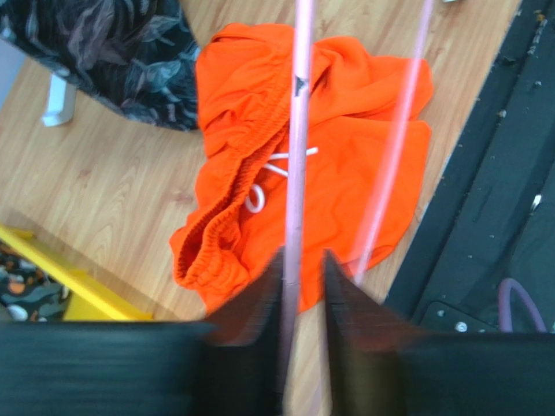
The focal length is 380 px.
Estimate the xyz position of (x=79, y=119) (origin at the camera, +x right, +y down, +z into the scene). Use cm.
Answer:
(-30.3, -13.6, 60.0)

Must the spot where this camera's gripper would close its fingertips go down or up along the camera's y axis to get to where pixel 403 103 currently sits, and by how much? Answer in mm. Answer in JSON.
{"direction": "up", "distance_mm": 125}

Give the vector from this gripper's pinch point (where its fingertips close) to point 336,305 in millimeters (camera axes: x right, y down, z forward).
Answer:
(3, 3, -58)

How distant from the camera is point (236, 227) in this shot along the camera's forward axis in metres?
0.419

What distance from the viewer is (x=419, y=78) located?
366mm

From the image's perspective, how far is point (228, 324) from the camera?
0.256 ft

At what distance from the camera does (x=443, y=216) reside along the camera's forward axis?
1.250 feet

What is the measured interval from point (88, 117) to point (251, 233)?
13.97 inches

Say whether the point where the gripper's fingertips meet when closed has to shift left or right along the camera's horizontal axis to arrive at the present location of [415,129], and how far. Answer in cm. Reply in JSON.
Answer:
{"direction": "right", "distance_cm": 12.6}

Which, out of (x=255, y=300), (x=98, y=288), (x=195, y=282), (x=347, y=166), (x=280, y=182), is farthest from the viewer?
(x=98, y=288)

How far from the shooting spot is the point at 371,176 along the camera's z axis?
1.248 feet

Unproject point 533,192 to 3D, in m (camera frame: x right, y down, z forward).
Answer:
(0.251, -0.016, 0.347)

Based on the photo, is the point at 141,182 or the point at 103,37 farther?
the point at 141,182

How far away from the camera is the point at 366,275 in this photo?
398mm

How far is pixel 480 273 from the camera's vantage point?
0.354m

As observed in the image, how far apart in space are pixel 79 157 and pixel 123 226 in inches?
5.63

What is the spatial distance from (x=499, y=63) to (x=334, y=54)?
0.179 meters

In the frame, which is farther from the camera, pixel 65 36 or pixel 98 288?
pixel 98 288

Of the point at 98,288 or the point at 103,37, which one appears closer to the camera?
the point at 103,37

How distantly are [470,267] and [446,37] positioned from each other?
0.256m

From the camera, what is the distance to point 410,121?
38.1 cm

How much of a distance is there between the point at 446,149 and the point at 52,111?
0.562 meters

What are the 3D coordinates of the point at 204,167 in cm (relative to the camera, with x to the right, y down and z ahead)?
(-8.5, -4.8, 45.0)

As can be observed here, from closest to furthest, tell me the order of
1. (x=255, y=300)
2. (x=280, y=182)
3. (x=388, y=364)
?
(x=388, y=364)
(x=255, y=300)
(x=280, y=182)

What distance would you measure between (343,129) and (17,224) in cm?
53.5

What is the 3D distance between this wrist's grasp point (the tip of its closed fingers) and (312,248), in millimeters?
251

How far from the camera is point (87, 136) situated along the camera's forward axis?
23.14 inches
